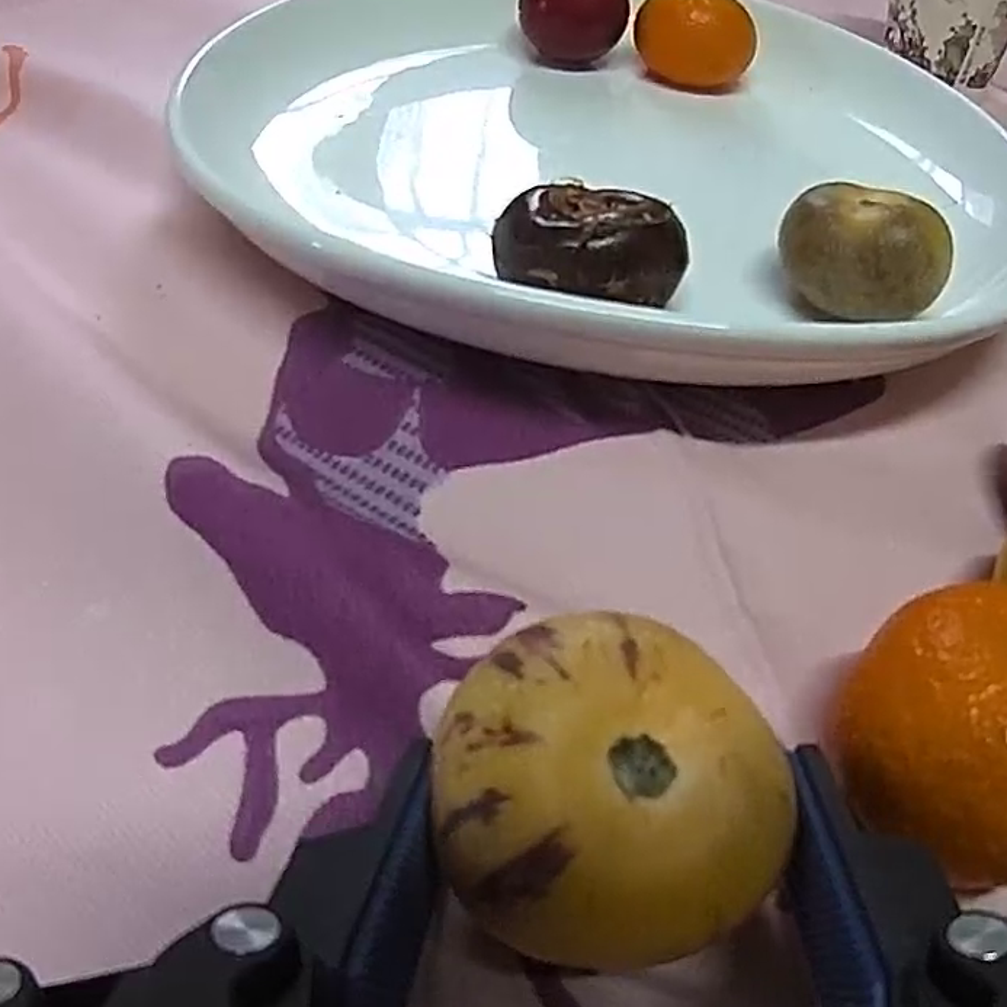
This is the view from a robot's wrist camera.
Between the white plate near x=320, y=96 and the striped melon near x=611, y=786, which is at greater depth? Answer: The white plate.
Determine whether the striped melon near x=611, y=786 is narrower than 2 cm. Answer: Nope.
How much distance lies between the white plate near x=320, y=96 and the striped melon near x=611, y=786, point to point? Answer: 23.8 cm.
